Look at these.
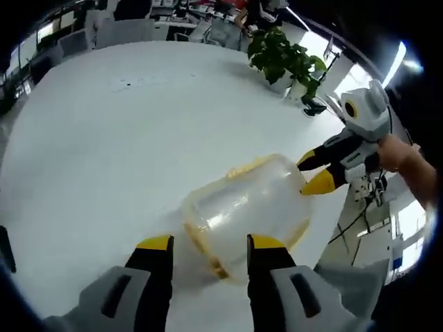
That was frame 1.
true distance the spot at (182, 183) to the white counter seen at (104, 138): 16.9 cm
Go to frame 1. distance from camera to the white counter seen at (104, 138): 20.2 cm
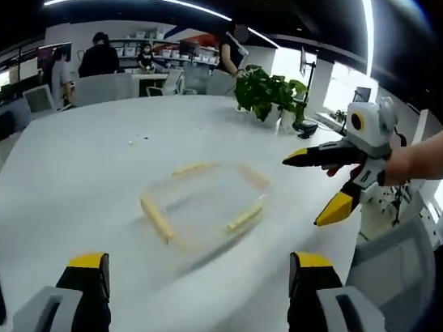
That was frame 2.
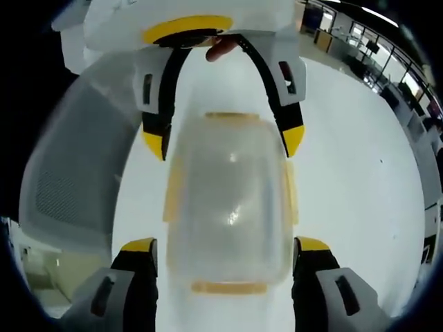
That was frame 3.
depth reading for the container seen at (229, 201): 19.3 cm
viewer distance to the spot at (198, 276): 15.3 cm
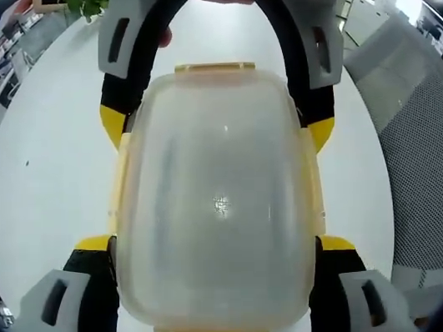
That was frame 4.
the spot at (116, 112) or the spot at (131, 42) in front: the spot at (131, 42)
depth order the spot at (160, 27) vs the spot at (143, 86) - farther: the spot at (143, 86)
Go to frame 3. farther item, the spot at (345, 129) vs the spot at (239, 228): the spot at (345, 129)
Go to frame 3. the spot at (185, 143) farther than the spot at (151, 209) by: 4.1 cm
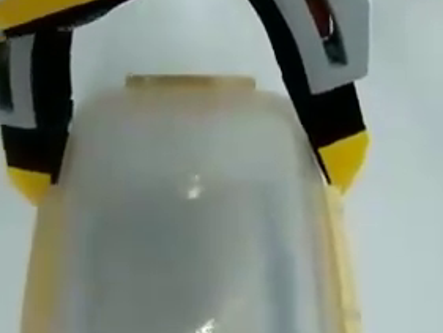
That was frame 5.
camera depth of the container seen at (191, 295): 14.6 cm
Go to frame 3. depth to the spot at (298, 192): 19.4 cm
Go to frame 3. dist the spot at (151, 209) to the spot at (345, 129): 42.1 cm
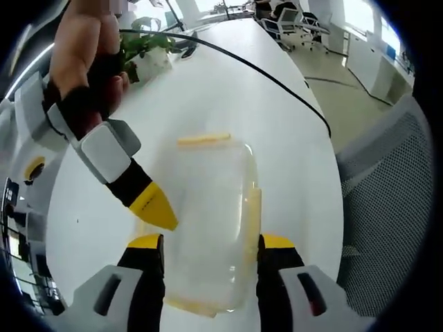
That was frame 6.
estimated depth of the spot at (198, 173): 22.7 cm
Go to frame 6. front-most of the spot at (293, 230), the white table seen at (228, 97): the spot at (293, 230)
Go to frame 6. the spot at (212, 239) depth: 17.8 cm
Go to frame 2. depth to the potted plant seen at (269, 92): 68.6 cm
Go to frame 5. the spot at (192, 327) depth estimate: 13.8 cm
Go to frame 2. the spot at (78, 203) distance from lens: 21.8 cm
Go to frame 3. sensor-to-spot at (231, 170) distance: 21.0 cm
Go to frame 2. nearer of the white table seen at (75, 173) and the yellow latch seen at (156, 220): the yellow latch
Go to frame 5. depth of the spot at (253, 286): 15.1 cm
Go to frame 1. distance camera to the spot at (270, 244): 9.1 cm
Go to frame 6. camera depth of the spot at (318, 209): 15.7 cm
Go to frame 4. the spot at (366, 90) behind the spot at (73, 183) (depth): 3.9 cm
